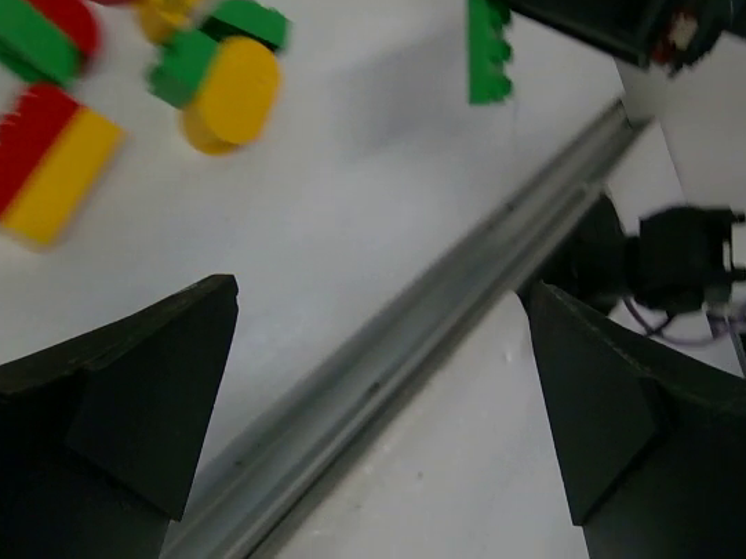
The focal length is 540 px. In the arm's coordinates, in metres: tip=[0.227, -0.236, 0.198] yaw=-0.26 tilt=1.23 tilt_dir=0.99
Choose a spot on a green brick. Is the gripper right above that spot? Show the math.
Green brick: at (175, 79)
Where the gripper would land: (160, 321)
Offset right in the image ≈ -0.015 m (measured parallel to the ground, though from here the point appears right of the landing spot)
Offset up in the image ≈ 0.119 m
Image right, in the arm's axes = (cos(yaw), sin(yaw)) = (cos(-0.26), sin(-0.26)) = (0.966, -0.257)
Image up, in the arm's axes = (-sin(yaw), cos(yaw)) = (0.257, 0.966)
Move = offset right × image right + offset up × image up = -0.015 × (0.966, -0.257) + 0.119 × (0.257, 0.966) = (0.016, 0.119) m
Goal = tip + move = (0.227, -0.236) + (0.016, 0.119) = (0.243, -0.117) m
Length of the move = √(0.016² + 0.119²) = 0.120 m
Lined up (within 0.02 m)? 0.120 ≥ 0.02, so no
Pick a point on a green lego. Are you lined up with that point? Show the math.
Green lego: at (491, 86)
Where the gripper would land: (160, 321)
Offset right in the image ≈ 0.085 m
Offset up in the image ≈ 0.102 m
Image right, in the arm's axes = (cos(yaw), sin(yaw)) = (cos(-0.26), sin(-0.26)) = (0.966, -0.257)
Image up, in the arm's axes = (-sin(yaw), cos(yaw)) = (0.257, 0.966)
Move = offset right × image right + offset up × image up = 0.085 × (0.966, -0.257) + 0.102 × (0.257, 0.966) = (0.108, 0.077) m
Goal = tip + move = (0.227, -0.236) + (0.108, 0.077) = (0.335, -0.159) m
Length of the move = √(0.108² + 0.077²) = 0.133 m
Lined up (within 0.02 m)? 0.133 ≥ 0.02, so no
